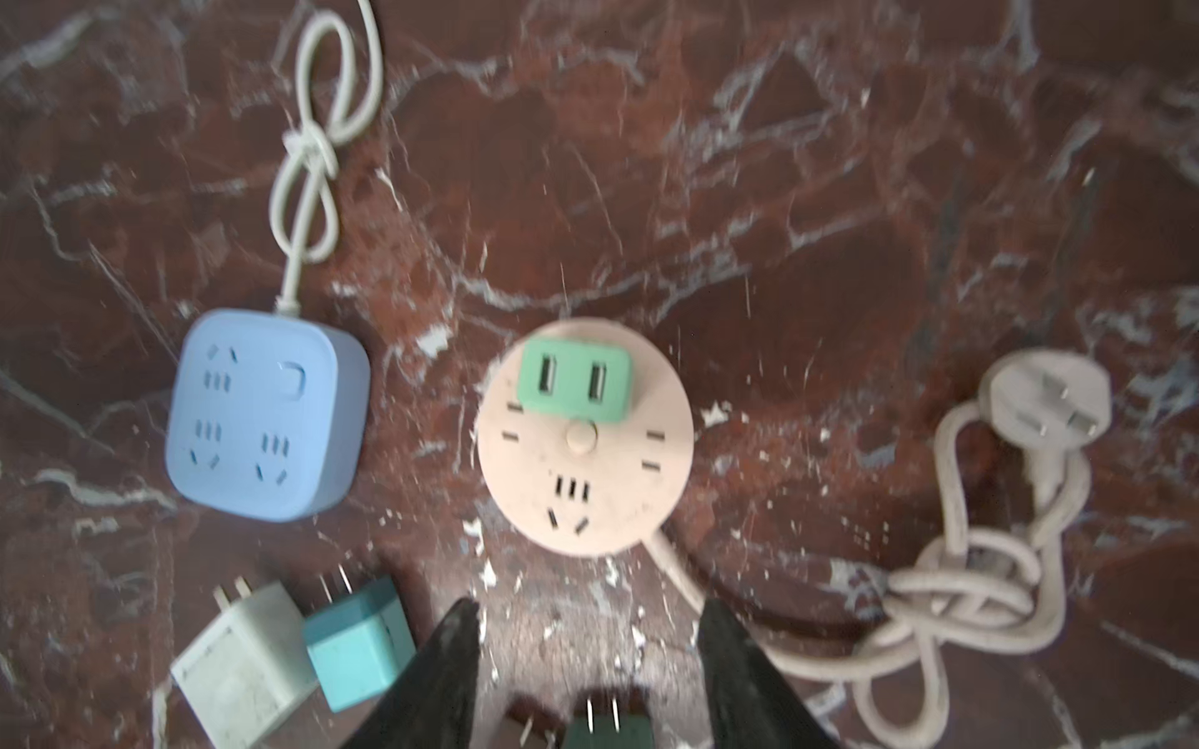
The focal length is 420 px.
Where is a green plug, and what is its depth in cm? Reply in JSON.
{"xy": [576, 378], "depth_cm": 14.8}
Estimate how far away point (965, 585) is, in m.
0.16
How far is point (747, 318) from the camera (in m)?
0.21
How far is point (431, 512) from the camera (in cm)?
23.3
